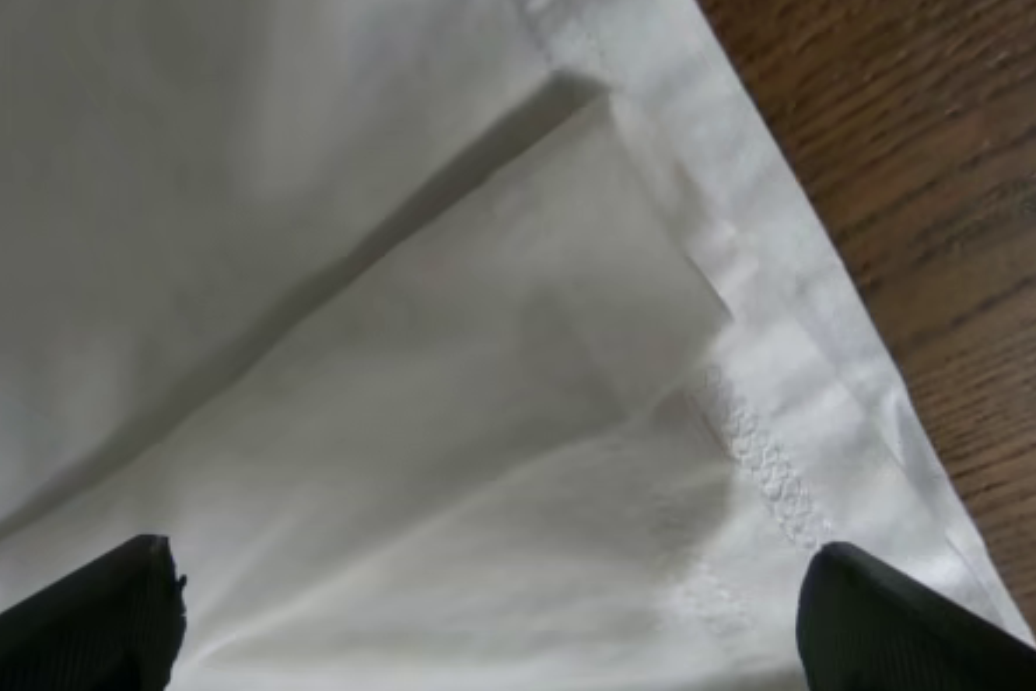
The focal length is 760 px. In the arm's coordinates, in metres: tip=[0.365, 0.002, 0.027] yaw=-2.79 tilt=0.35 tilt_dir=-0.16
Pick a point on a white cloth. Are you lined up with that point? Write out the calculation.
White cloth: at (136, 101)
Where the gripper would land: (557, 452)
Offset right in the image ≈ -0.080 m
Offset up in the image ≈ 0.058 m
Image right, in the arm's axes = (cos(yaw), sin(yaw)) = (cos(-2.79), sin(-2.79)) = (-0.939, -0.344)
Image up, in the arm's axes = (-sin(yaw), cos(yaw)) = (0.344, -0.939)
Move = offset right × image right + offset up × image up = -0.080 × (-0.939, -0.344) + 0.058 × (0.344, -0.939) = (0.095, -0.027) m
Goal = tip + move = (0.365, 0.002) + (0.095, -0.027) = (0.460, -0.025) m
Distance to move = √(0.095² + (-0.027)²) = 0.099 m
Lined up (within 0.02 m)? 0.099 ≥ 0.02, so no
